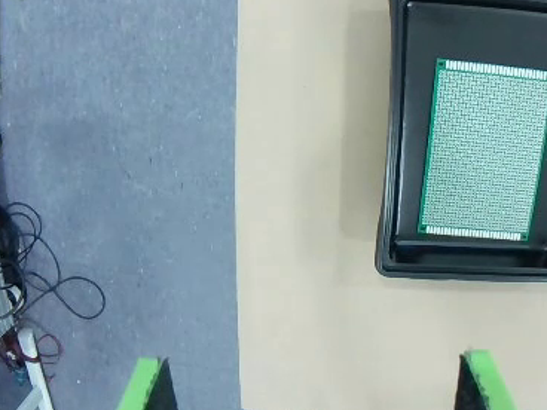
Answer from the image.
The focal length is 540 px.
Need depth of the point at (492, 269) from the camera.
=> 33.5 centimeters
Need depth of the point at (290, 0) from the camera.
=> 32.6 centimeters
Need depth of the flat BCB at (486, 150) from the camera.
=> 33.4 centimeters
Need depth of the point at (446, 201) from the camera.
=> 35.1 centimeters
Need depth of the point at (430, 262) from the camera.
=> 34.5 centimeters
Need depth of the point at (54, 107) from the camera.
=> 134.1 centimeters
